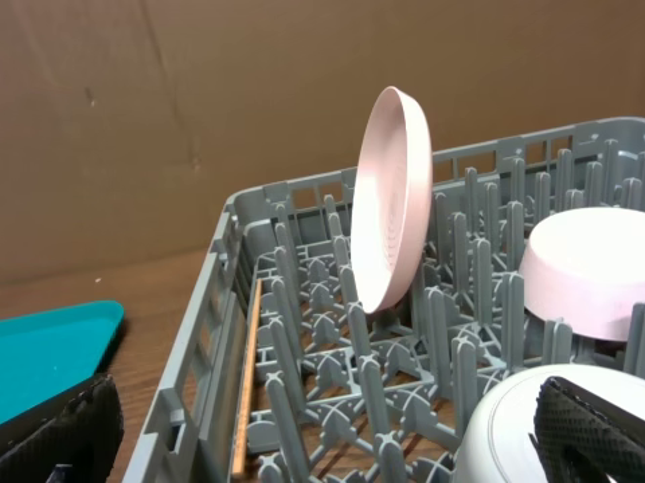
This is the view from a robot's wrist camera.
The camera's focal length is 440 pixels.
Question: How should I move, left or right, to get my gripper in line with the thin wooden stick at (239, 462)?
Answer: Left.

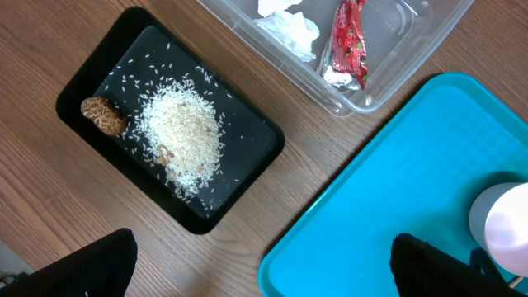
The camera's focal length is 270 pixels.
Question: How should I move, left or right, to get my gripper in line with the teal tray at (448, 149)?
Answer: Right.

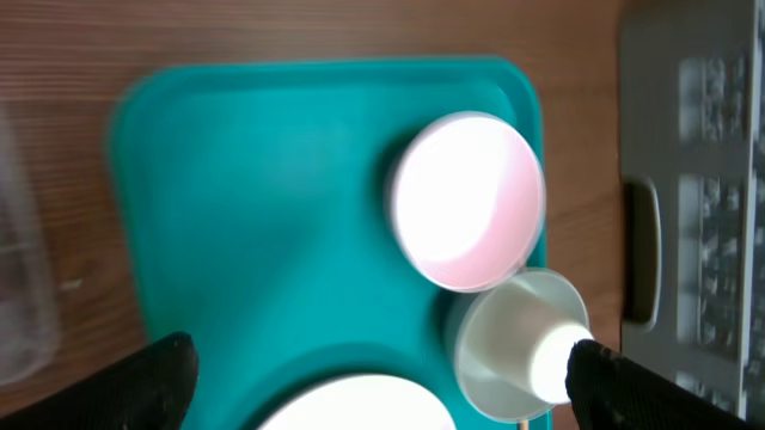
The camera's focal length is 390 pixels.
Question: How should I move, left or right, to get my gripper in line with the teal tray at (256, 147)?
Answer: Left.

